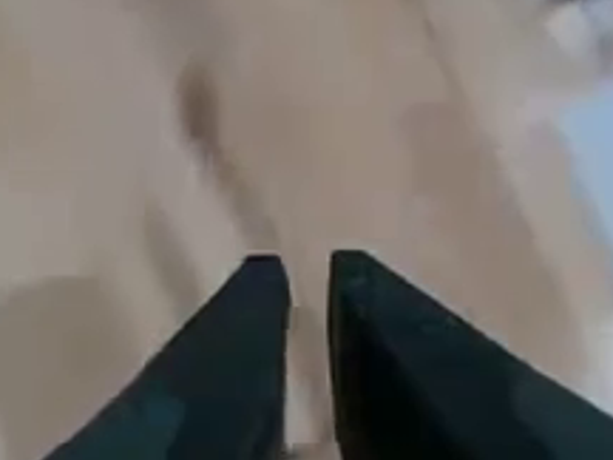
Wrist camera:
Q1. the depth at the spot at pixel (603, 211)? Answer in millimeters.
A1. 398 millimeters from the camera.

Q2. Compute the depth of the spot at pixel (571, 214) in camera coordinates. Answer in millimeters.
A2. 389 millimeters from the camera.

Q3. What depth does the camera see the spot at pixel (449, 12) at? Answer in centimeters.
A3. Approximately 39.2 centimeters.

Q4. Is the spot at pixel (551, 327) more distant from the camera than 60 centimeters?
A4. no

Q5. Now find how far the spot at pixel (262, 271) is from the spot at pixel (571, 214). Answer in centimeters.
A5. Around 31.2 centimeters.

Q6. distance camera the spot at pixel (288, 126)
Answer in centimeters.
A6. I'd estimate 31.7 centimeters.

